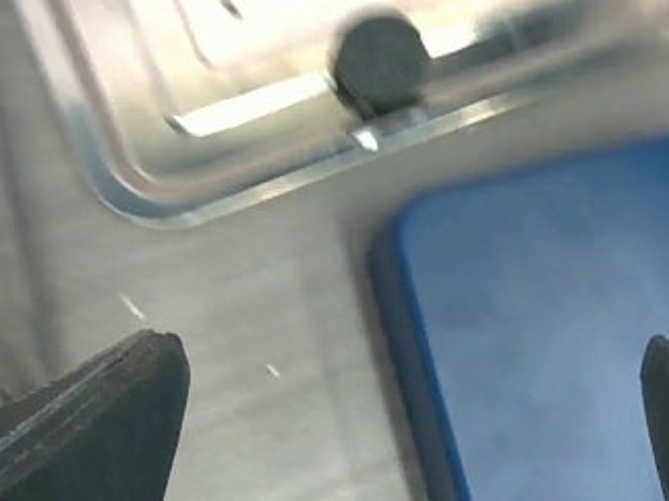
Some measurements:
Find which of the spot at (641, 160) and the spot at (651, 386) lies farther from the camera.

the spot at (641, 160)

From the camera's point of view, is the spot at (400, 338) more than 0.18 m away? Answer yes or no.

yes

From the camera's point of view, which is nearer: the spot at (371, 87) or the spot at (587, 328)?

the spot at (587, 328)

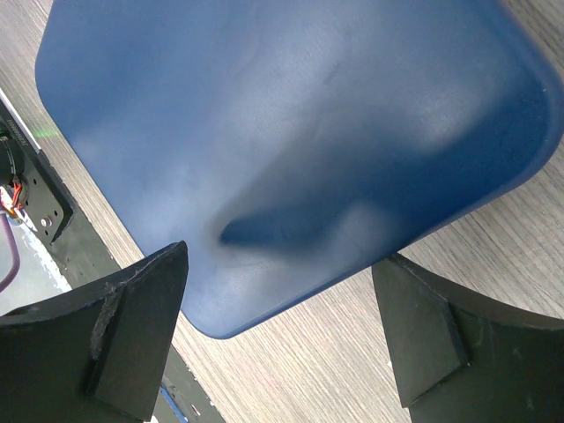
Find which of the spot at (463, 406) and the spot at (372, 144) lies farther from the camera.

the spot at (372, 144)

From the camera's point of view, is the spot at (277, 62) more than 0.05 m away? Answer yes or no.

yes

From the camera's point of view, which is nearer: the spot at (474, 364) or the spot at (353, 204)?

the spot at (474, 364)

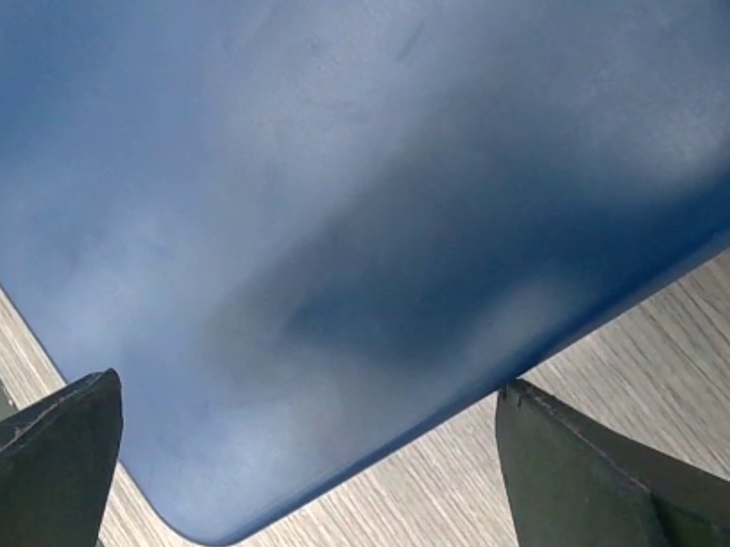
Find which of the spot at (464, 442) and the spot at (260, 471) lies farther from the camera.

the spot at (464, 442)

From the camera's point of view, is the spot at (233, 186) more than 0.3 m away? Answer yes or no.

no

From the camera's point of view, which is nearer: the spot at (496, 388) or the spot at (637, 145)?

the spot at (637, 145)

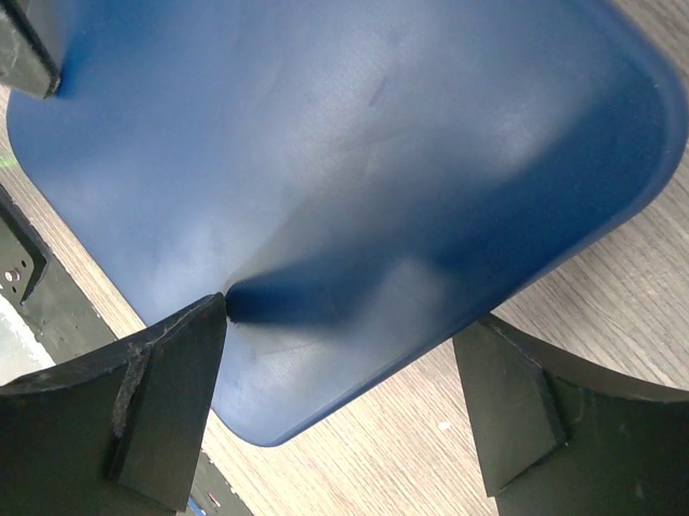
Find which of the spot at (670, 381) and the spot at (384, 75) lies farther from the camera.

the spot at (670, 381)

From the camera's point of view, is the spot at (245, 420) more than 0.2 m away? Answer yes or no.

no

From the camera's point of view, which is nearer: the spot at (602, 418) or the spot at (587, 75)?

the spot at (602, 418)

